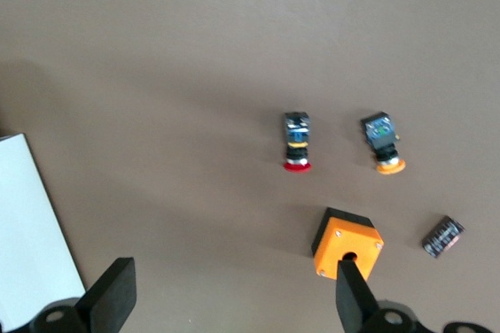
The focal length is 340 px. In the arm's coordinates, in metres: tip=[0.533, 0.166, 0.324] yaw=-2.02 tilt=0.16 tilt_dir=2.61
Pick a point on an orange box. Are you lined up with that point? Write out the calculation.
Orange box: pixel (347, 236)
Spot straight below the gripper: (254, 123)
Offset right in the picture: about 0.124 m
Offset up in the picture: about -0.147 m
Picture right, in the arm's axes = (cos(yaw), sin(yaw)) = (cos(-2.02), sin(-2.02)) = (-0.434, -0.901)
Picture up, in the arm's axes = (-sin(yaw), cos(yaw)) = (0.901, -0.434)
Move = offset right * picture right + offset up * picture up = 0.124 * (-0.434, -0.901) + (-0.147) * (0.901, -0.434) = (-0.186, -0.048) m
Target = tip + move = (0.533, 0.166) + (-0.186, -0.048) = (0.347, 0.118) m
Length of the move = sqrt((-0.186)^2 + (-0.048)^2) = 0.192 m
Lined up (within 0.02 m)? 0.192 >= 0.02, so no
